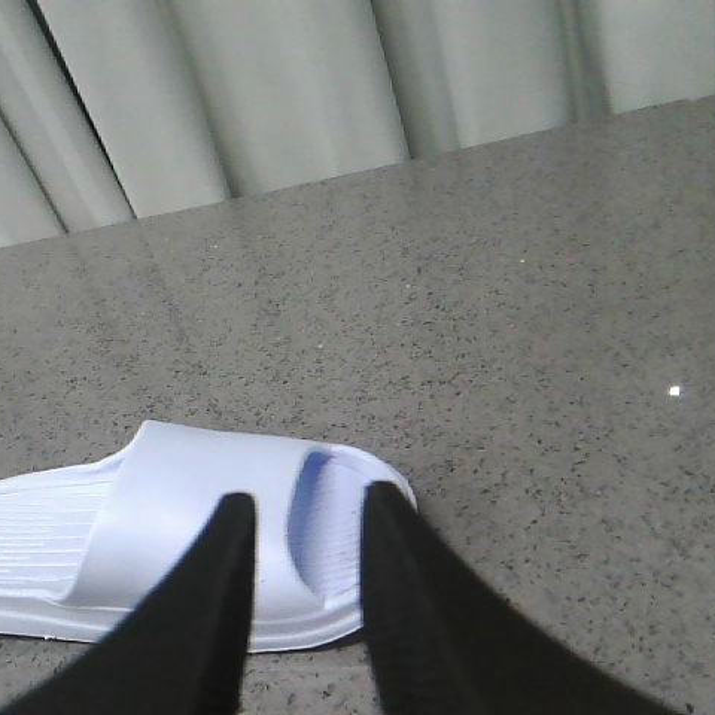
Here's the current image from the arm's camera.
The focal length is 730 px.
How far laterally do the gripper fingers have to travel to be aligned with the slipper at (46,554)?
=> My estimate is 4.6 in left.
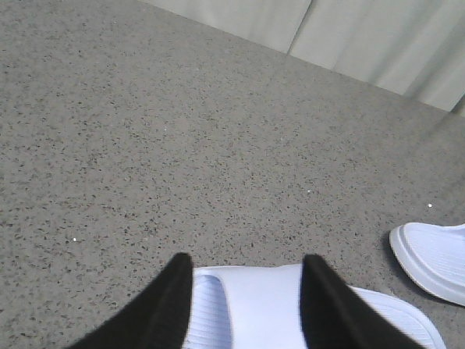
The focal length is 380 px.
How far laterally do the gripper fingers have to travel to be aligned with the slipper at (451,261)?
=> My estimate is 7.9 in right.
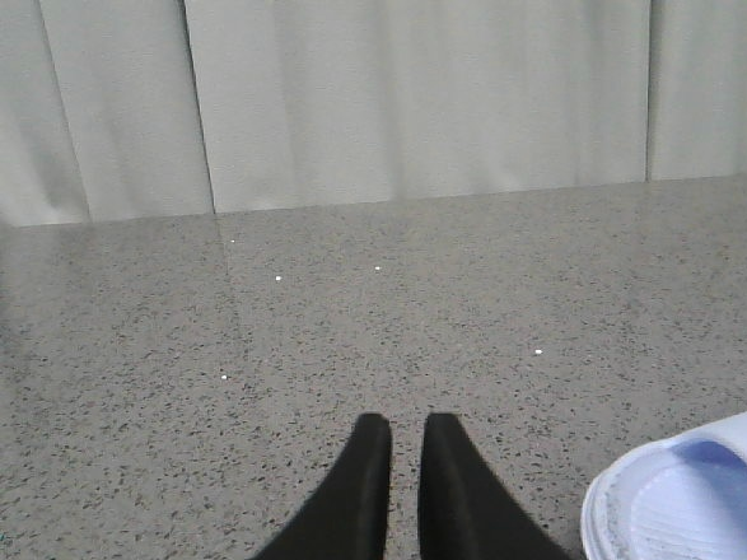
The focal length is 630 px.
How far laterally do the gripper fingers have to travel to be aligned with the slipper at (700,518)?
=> My estimate is 3.6 in right.
